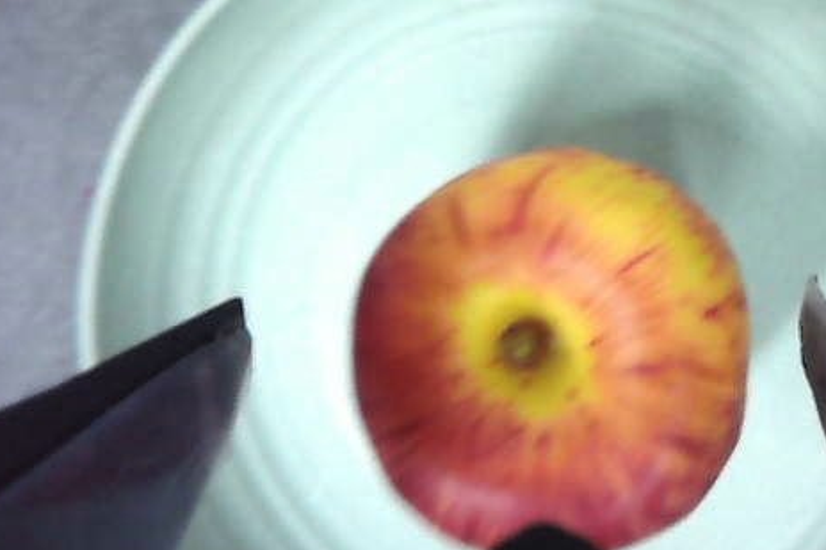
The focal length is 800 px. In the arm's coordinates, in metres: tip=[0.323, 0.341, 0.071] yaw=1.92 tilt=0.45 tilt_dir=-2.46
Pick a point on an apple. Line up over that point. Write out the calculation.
Apple: at (552, 349)
Spot straight below the gripper: (531, 321)
Gap right in the picture ≈ 0.005 m
Gap up in the picture ≈ -0.003 m
Picture right, in the arm's axes = (cos(yaw), sin(yaw)) = (cos(1.92), sin(1.92)) = (-0.342, 0.940)
Picture up, in the arm's axes = (-sin(yaw), cos(yaw)) = (-0.940, -0.342)
Move = gap right × picture right + gap up × picture up = 0.005 × (-0.342, 0.940) + (-0.003) × (-0.940, -0.342) = (0.001, 0.006) m
Goal = tip + move = (0.323, 0.341) + (0.001, 0.006) = (0.324, 0.347) m
Distance to move = √(0.001² + 0.006²) = 0.006 m
Lined up already (within 0.02 m)? 0.006 < 0.02, so yes
